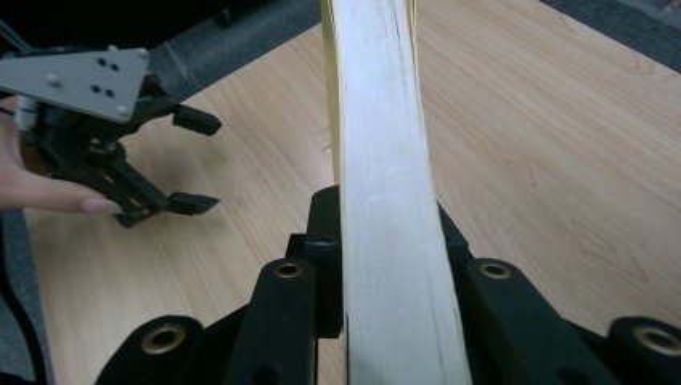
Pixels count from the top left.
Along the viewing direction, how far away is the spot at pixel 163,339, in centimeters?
Maybe 6.0 cm.
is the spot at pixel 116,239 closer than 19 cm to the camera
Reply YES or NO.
NO
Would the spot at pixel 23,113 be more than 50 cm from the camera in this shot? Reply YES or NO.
NO
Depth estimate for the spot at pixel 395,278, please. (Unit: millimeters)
It's roughly 69 mm from the lens.
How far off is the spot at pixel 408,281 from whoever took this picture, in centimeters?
Somewhere near 6.9 cm.
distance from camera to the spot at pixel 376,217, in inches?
The camera is 3.0 in from the spot at pixel 376,217.
